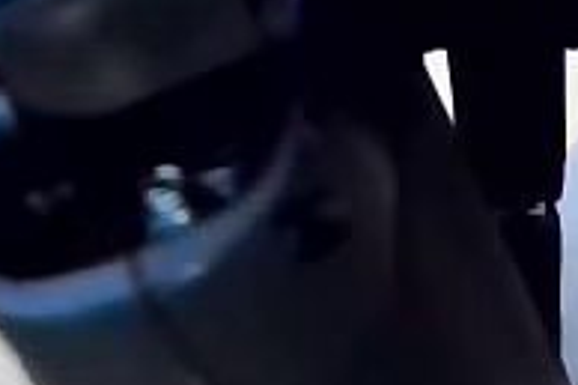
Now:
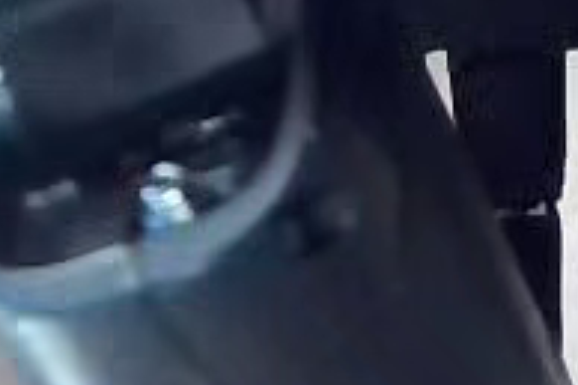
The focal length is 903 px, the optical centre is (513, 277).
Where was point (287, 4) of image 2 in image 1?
on the gripper
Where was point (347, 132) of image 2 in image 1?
on the gripper
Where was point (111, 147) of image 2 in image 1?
on the gripper
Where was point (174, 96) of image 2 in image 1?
on the gripper
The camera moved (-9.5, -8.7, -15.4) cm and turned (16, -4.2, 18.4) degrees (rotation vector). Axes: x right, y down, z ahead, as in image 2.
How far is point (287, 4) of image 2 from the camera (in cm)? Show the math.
Match in image 1: it moves with the camera, so can't triangulate
Depth ≈ 4.9 cm
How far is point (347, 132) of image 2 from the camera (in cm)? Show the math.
Match in image 1: it moves with the camera, so can't triangulate
Depth ≈ 5.0 cm
